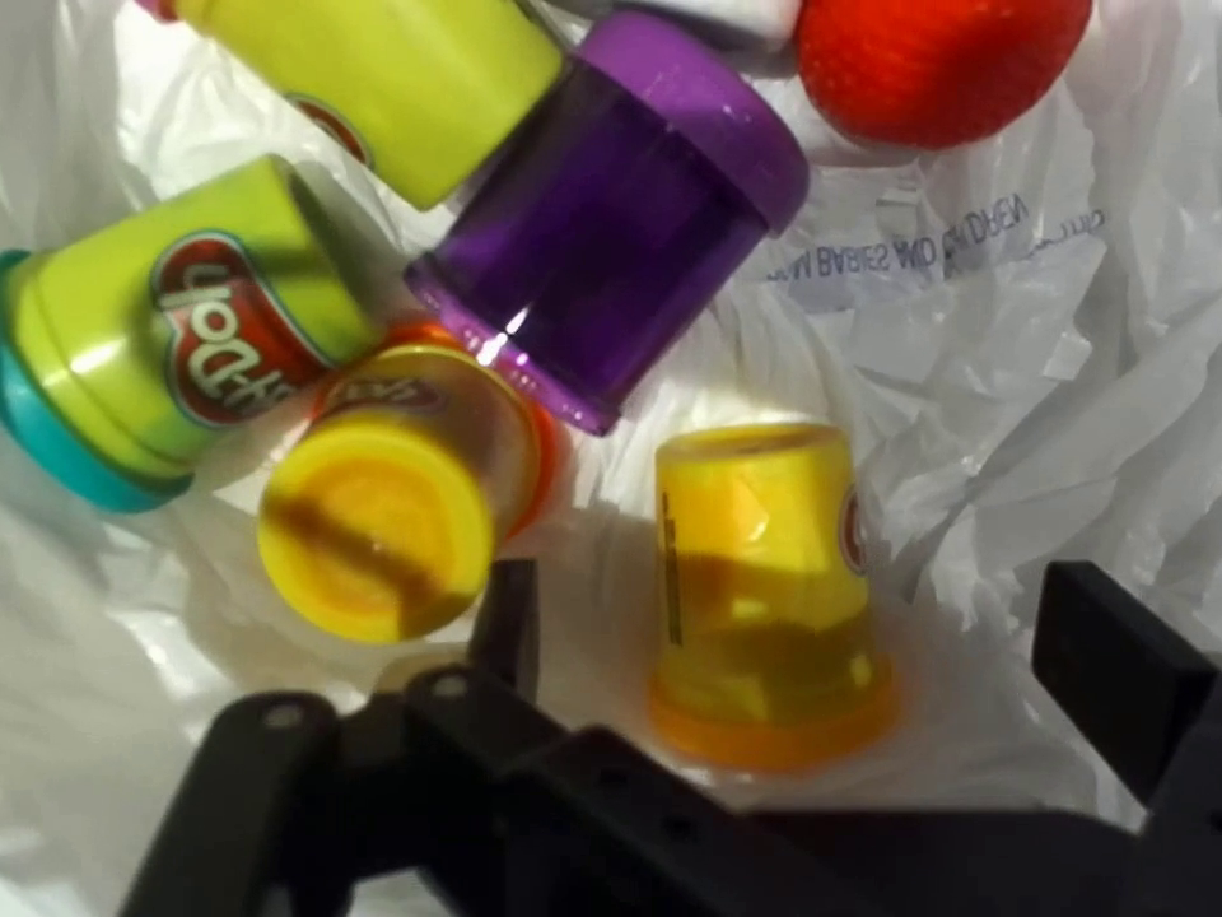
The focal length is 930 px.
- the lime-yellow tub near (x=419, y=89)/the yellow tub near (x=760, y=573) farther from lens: yellow tub
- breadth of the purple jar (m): 0.052
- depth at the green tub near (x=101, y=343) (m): 0.145
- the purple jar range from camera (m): 0.140
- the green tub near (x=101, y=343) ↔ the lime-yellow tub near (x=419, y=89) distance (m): 0.063
